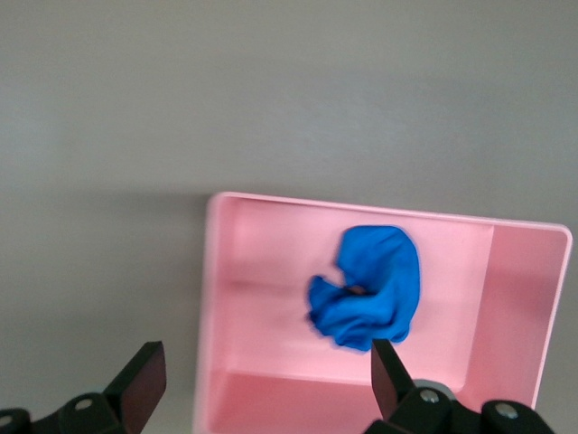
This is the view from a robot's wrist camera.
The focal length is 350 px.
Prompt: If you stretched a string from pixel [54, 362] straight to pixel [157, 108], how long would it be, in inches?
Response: 13.1 in

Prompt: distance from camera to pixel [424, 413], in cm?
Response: 9.6 cm

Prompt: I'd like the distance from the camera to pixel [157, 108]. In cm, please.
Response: 37.8 cm

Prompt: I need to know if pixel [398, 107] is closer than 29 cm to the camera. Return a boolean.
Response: false

